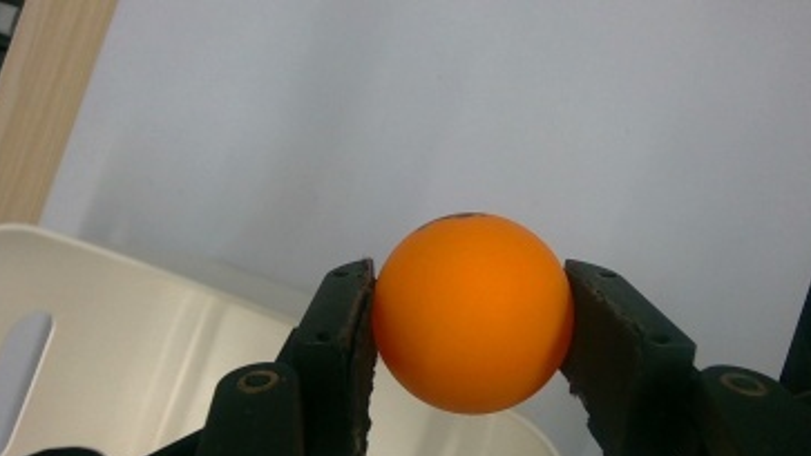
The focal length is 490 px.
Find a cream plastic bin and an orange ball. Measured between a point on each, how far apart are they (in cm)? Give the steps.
Cream plastic bin: pixel (139, 336), depth ≈ 31.3 cm
Orange ball: pixel (474, 311), depth ≈ 7.7 cm
Gap across the image ≈ 19.7 cm
Depth gap = 31.3 − 7.7 = 23.6 cm
Distance = √(gap across the image² + depth gap²) = √(19.7² + 23.6²) = 30.7 cm
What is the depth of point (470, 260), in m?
0.080
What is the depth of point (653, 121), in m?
0.309
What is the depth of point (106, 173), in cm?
35.7
